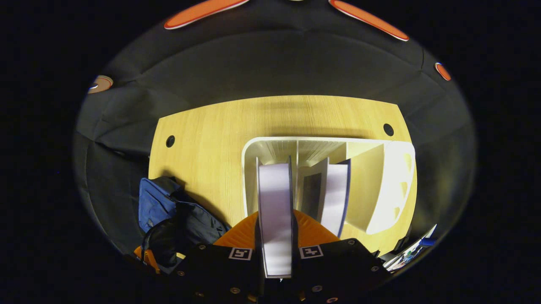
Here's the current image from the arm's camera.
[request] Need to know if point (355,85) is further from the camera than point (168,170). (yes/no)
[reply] No
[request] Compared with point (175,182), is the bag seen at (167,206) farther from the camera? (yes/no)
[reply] No
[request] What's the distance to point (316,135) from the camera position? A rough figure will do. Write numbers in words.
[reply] Thirty-seven centimetres
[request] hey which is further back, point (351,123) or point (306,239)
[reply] Point (351,123)
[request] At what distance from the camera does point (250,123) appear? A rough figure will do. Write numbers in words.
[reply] Forty centimetres
